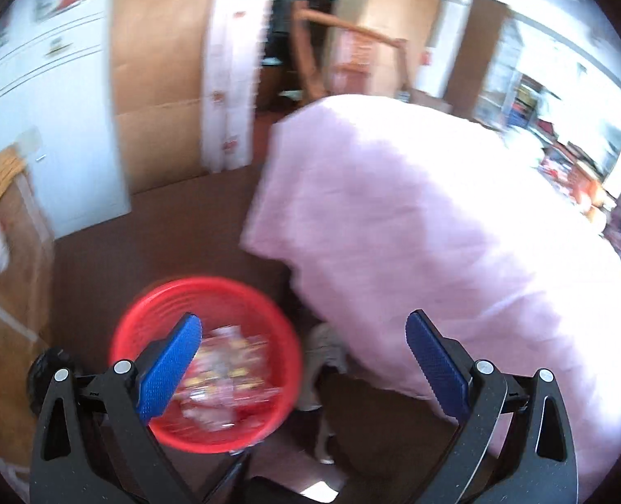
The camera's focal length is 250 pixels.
- Which sits further from the lens, the red bin at (148,309) or the spot at (410,57)?
= spot at (410,57)
- Tell me if the spot at (135,81) is farther away than the spot at (158,93).
= nope
- I'd like the distance from the camera to the spot at (111,243). (Unit: centimetres) No need to be exact. Number only.
= 91
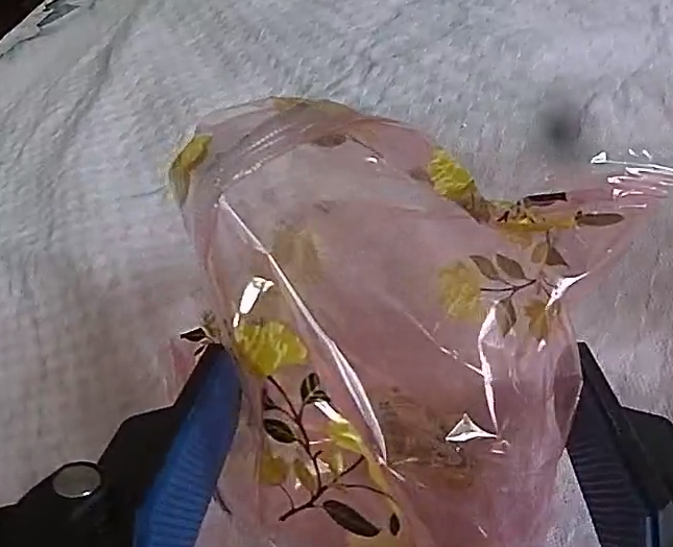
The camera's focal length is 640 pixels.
- Which sits further from the lens, the spot at (474,437) or the spot at (622,313)?
= spot at (622,313)
- Tell me if the spot at (333,313) is farther away than the spot at (644,295).
= nope
- I'd like the distance from the camera to the spot at (351,295). (Unit: centimetres) No need to be exact. Number only.
= 10
